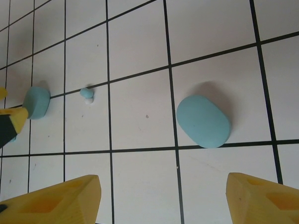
[request] How far apart sideways are the gripper tips and the tiny earbud seen at 87,93, and in what direction (inches)? No need to be exact.
[reply] 4 inches left
[request] Along the line the hand is pointing, how far ahead of the fingertips does the tiny earbud seen at 87,93 lie (inches)? No need to be exact.
[reply] 8 inches
